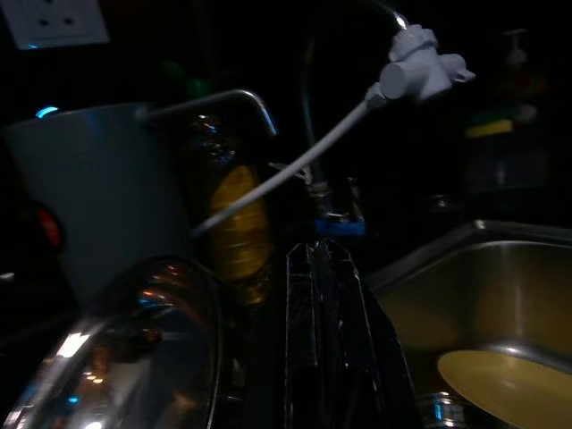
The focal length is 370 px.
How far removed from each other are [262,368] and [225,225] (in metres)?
0.36

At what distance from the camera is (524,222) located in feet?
1.72

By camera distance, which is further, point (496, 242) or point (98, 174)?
point (496, 242)

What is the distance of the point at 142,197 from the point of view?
11.82 inches

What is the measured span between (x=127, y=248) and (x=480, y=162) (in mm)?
604

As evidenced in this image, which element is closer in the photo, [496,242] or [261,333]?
[261,333]

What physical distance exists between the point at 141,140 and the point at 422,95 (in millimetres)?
237

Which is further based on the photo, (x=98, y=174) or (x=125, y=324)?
(x=98, y=174)

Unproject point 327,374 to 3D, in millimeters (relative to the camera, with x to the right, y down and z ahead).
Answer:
(7, 30, 65)

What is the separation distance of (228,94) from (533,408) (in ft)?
1.65

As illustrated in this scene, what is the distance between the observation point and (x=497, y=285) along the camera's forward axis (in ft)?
1.66

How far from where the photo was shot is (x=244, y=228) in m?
0.43

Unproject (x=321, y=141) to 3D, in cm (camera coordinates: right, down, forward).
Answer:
(3.2, -6.8, 35.3)

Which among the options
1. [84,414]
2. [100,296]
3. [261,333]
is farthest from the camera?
[100,296]

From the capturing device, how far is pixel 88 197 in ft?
0.92

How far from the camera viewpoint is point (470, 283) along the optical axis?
50.9cm

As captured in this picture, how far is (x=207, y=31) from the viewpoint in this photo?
0.42 metres

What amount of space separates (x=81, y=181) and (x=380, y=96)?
0.25 metres

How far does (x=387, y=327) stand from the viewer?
0.07m

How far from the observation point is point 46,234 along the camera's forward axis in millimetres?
294

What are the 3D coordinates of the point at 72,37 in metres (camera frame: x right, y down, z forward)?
(-0.215, -0.172, 0.357)

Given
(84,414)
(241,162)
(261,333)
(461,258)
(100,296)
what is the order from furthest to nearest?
(461,258)
(241,162)
(100,296)
(84,414)
(261,333)

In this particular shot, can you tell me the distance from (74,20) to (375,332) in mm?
423
